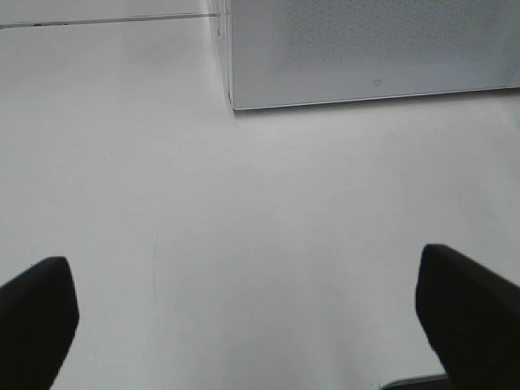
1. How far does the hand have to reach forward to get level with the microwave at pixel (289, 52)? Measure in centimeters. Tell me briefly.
Something like 39.2 centimetres.
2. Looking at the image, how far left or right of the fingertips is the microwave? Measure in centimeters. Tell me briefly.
For the microwave: 5.1 centimetres to the right.
